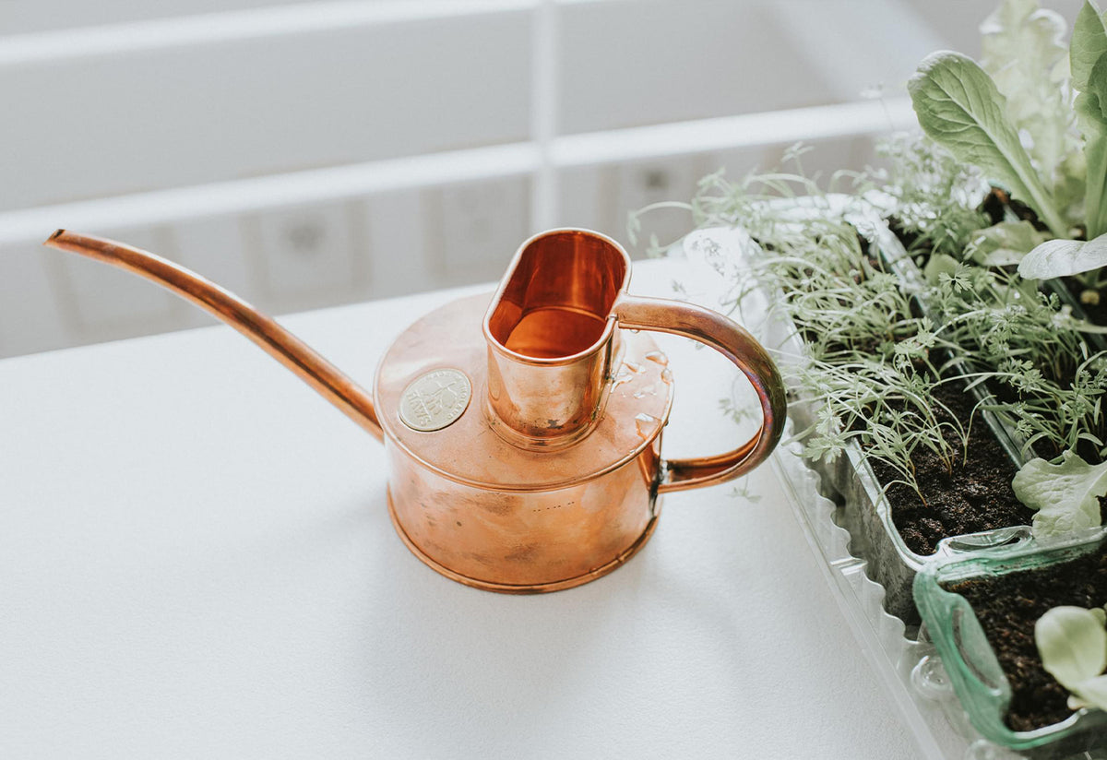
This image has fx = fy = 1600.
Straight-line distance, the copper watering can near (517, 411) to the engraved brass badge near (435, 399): 3.8 centimeters.
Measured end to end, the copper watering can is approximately 27.0 centimeters.
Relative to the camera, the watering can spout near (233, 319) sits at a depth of 58.7 centimeters.
